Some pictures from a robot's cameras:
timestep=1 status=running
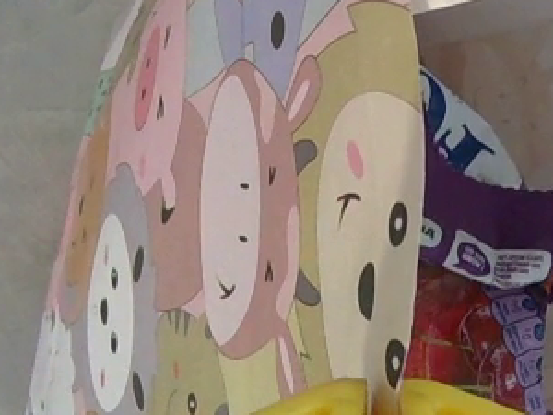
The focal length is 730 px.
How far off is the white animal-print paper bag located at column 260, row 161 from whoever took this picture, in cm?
12.5

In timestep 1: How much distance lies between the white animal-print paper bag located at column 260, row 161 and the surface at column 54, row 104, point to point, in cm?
22.3

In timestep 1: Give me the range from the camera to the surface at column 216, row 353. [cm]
14.0

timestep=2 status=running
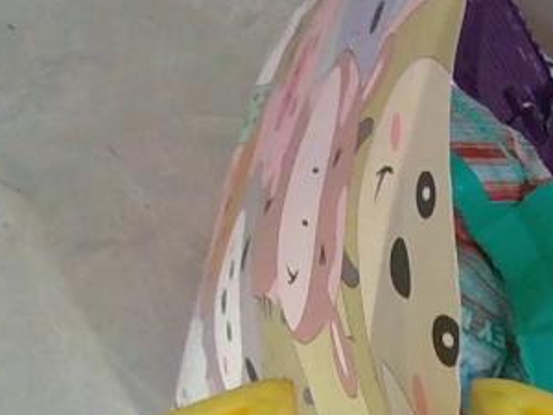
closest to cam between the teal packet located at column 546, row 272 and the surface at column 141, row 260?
teal packet located at column 546, row 272

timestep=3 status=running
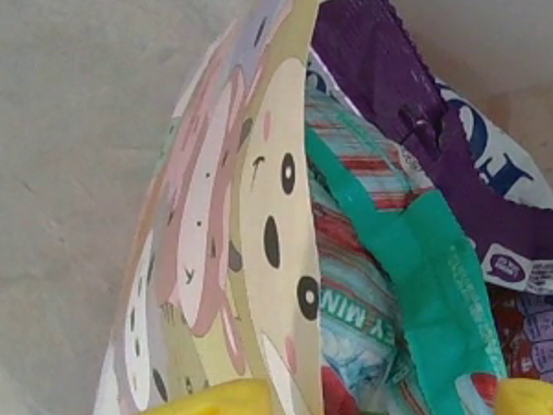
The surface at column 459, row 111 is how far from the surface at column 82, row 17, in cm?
20.5

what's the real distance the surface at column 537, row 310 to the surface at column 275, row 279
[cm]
12.1

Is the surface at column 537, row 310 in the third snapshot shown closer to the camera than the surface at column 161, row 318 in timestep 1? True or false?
False

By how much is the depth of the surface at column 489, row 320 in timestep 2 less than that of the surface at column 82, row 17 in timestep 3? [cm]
19.4

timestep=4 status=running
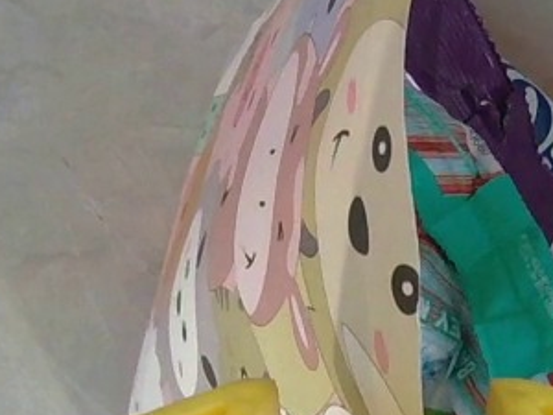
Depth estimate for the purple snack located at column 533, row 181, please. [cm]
19.5

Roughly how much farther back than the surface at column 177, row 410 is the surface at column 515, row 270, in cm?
6.9

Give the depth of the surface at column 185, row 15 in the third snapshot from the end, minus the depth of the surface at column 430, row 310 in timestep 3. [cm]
17.0

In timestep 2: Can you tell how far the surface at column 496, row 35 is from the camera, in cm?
17.7

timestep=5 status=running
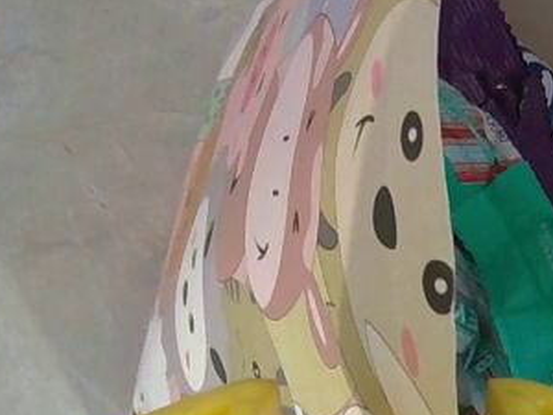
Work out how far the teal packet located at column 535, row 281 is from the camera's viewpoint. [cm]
14.9

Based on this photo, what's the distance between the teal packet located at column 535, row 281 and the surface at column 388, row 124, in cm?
8.5

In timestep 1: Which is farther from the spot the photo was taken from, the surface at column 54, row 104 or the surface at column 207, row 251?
surface at column 54, row 104

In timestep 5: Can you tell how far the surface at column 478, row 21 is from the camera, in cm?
17.6

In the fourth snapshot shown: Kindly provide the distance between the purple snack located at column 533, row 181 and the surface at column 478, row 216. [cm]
4.4

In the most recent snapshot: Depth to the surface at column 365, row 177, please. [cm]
8.4

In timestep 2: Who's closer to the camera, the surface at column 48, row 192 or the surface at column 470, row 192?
surface at column 470, row 192

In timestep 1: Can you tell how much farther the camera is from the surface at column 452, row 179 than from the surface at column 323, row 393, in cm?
10.2

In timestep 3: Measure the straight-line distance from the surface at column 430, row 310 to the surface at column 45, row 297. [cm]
21.7

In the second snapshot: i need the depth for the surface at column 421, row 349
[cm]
8.6

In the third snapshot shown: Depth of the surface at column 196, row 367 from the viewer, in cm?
16.0

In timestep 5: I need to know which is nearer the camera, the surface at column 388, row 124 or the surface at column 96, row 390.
surface at column 388, row 124

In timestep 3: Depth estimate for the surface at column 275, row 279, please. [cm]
11.0

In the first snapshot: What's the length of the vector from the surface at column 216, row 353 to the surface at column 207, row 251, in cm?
2.0

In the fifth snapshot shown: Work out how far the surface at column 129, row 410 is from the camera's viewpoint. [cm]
32.6

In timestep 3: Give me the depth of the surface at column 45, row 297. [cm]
33.5

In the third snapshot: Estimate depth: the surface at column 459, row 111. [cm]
21.5

